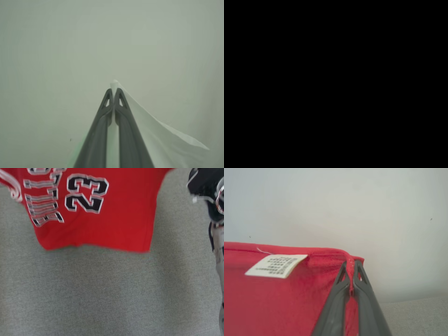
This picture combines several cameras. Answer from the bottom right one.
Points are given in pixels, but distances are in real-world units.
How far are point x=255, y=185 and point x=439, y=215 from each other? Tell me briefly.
55 cm or so.

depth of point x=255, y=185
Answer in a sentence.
It's about 41 cm away.

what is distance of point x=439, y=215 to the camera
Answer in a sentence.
I'd estimate 34 cm.

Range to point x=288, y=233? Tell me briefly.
46 cm or so.

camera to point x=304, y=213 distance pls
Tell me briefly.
Roughly 42 cm from the viewpoint.

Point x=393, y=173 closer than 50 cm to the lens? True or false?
true

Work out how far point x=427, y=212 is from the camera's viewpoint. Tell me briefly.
34 cm from the camera.

